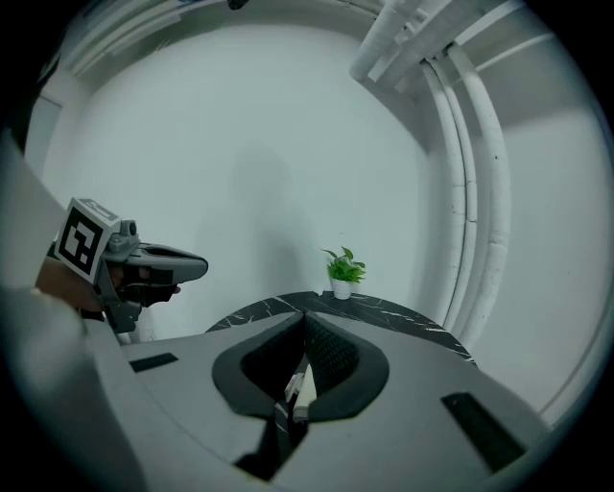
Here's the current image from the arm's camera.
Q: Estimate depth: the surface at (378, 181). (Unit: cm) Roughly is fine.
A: I'd say 67 cm.
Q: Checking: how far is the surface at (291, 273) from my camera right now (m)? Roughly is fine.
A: Looks like 0.67 m.
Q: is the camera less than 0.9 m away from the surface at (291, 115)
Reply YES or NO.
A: YES.
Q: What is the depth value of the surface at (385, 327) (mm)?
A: Estimated at 411 mm.
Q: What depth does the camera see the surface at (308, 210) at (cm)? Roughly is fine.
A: Maybe 64 cm.
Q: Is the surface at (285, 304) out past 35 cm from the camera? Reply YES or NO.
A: YES.
